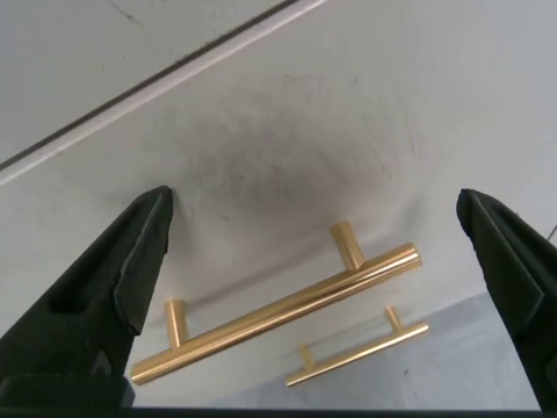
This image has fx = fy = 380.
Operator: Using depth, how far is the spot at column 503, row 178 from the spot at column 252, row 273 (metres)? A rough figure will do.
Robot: About 0.14 metres
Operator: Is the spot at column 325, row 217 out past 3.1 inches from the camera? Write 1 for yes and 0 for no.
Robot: 1
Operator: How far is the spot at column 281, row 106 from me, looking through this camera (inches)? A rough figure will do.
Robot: About 5 inches
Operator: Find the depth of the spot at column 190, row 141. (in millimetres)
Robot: About 119 millimetres
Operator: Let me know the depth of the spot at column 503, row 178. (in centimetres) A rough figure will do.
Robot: About 20 centimetres
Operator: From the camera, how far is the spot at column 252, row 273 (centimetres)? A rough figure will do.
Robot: About 20 centimetres
